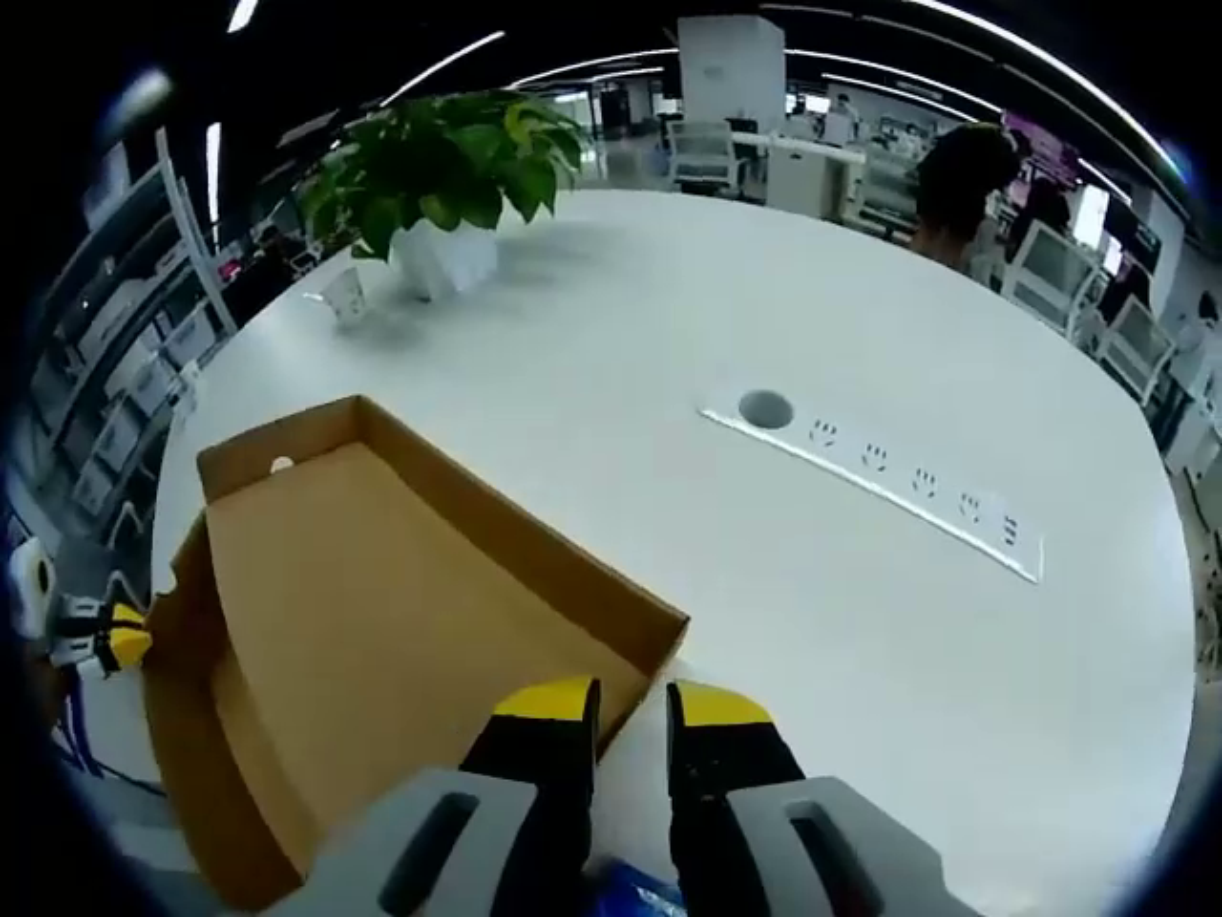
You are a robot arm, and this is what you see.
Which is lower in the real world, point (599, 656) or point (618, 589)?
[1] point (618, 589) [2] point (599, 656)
2
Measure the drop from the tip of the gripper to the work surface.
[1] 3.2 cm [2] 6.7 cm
2
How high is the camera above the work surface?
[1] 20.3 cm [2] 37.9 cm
1
